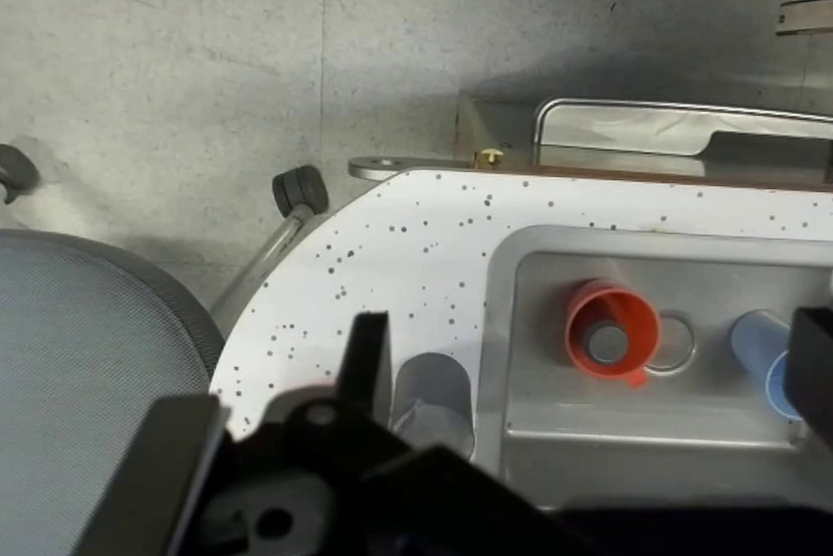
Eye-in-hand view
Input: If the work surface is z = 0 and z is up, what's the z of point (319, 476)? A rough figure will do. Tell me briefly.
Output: Its height is 30 cm.
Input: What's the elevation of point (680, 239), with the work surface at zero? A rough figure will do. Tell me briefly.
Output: It's 0 cm up.
